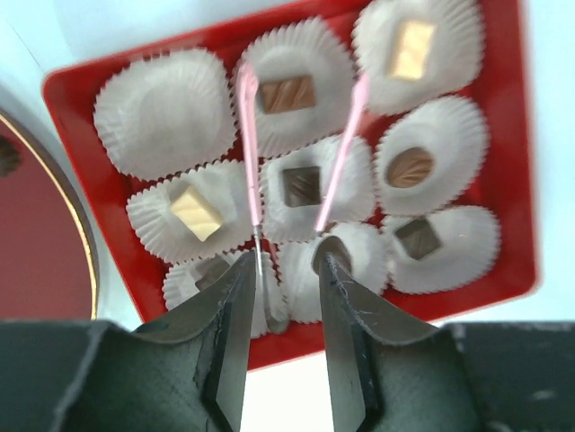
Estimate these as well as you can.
> If the wrist camera were aimed at the tan cube at x=190, y=207, which way should it pan to aim at the brown rectangular chocolate at x=292, y=94, left or right?
Right.
> Which edge of the image, left or right, should be trimmed inward to remove the dark square at x=418, y=238 while keeping the tan cube at x=190, y=207?
Right.
> If the camera were level and pointing due north, would the dark square at x=418, y=238 be toward the east or west?
East.
